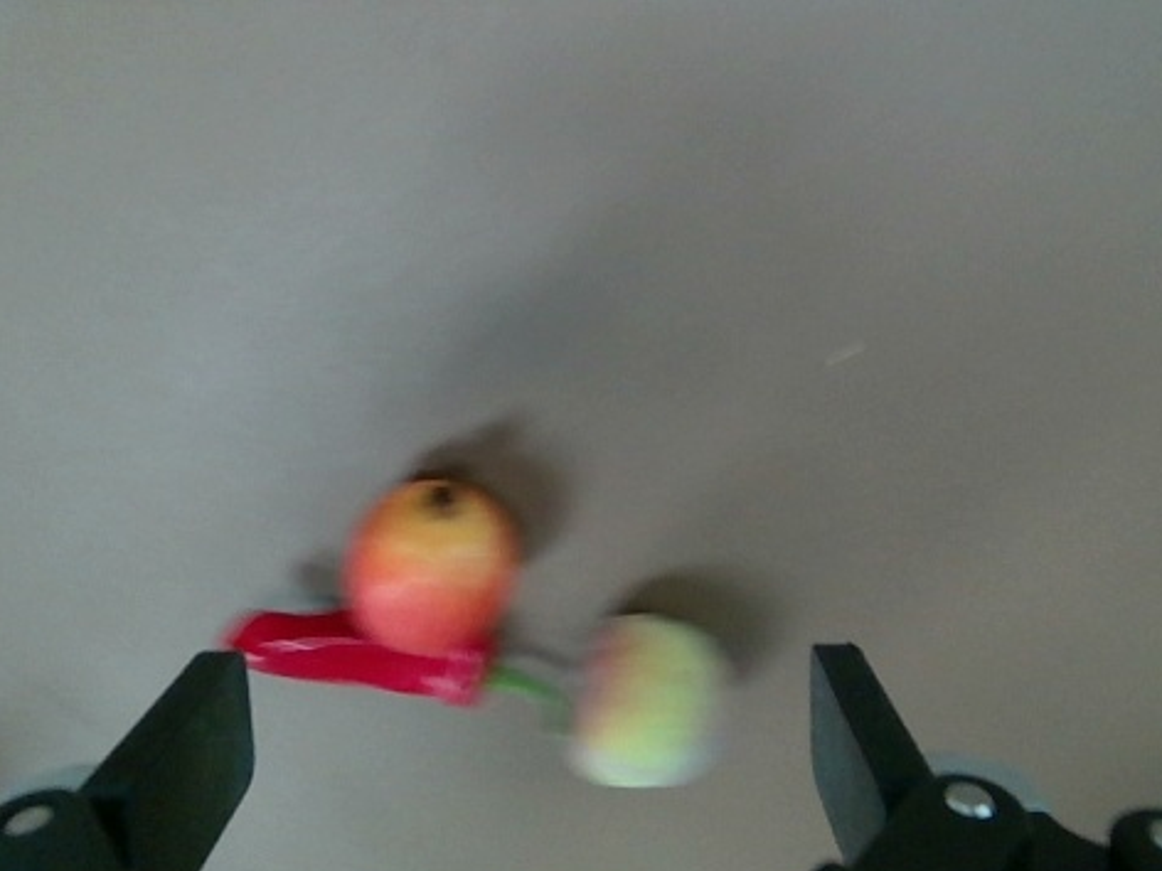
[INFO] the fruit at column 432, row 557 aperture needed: 7.8 centimeters.
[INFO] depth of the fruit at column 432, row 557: 43.0 centimeters.
